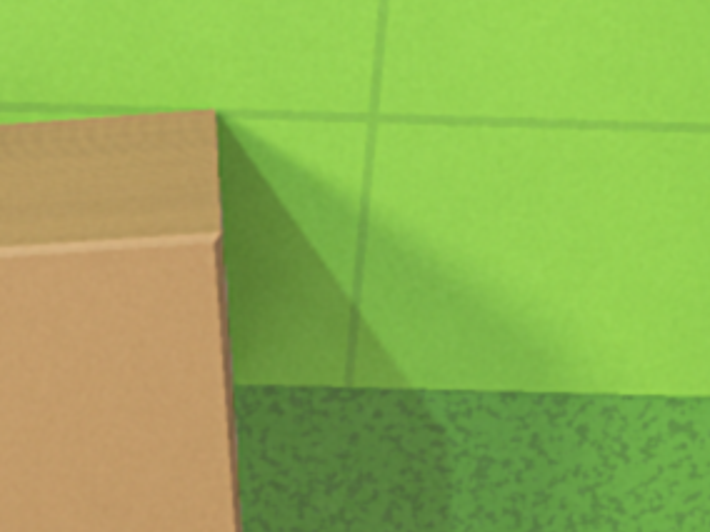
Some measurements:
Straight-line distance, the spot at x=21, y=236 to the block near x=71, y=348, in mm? around 12 mm
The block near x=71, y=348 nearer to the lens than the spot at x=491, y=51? yes
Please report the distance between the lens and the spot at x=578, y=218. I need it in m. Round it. around 0.18 m
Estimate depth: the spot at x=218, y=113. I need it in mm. around 165 mm
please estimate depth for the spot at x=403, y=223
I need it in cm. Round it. around 17 cm
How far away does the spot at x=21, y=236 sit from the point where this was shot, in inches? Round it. around 5 in
